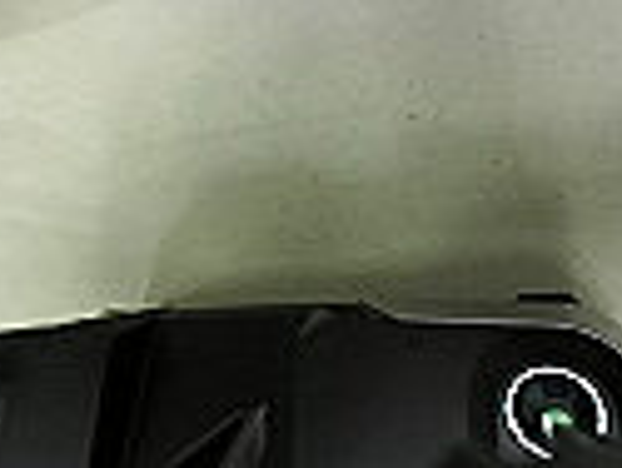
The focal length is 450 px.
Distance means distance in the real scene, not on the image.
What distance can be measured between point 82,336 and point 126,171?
47.5 centimetres

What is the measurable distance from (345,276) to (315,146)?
20.8cm

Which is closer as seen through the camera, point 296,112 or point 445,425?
point 445,425

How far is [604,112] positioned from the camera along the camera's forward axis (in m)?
0.541

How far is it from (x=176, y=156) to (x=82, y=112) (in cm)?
28.0

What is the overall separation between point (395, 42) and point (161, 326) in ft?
1.706

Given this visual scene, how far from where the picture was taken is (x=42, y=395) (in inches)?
17.20

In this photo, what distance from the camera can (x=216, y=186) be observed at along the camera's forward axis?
0.757m

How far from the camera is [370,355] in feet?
1.041

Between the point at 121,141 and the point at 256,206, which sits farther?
the point at 121,141

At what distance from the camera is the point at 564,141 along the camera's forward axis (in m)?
0.553

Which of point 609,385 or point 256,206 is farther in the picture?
point 256,206

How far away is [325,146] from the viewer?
0.689 m

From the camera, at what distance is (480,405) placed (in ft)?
0.906

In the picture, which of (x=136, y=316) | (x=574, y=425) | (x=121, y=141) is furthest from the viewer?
(x=121, y=141)

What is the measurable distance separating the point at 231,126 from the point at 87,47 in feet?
1.339

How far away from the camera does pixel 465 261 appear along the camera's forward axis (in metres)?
0.575

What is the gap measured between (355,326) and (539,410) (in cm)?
13.0

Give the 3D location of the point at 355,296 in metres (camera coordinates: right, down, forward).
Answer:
(0.063, 0.087, 0.623)

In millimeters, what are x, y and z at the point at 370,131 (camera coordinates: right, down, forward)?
(89, -152, 664)

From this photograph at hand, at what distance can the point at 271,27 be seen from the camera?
774 millimetres

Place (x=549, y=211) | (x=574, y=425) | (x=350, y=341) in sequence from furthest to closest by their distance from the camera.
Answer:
(x=549, y=211) > (x=350, y=341) > (x=574, y=425)

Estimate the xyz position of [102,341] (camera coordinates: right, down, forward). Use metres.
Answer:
(-0.193, 0.099, 0.429)
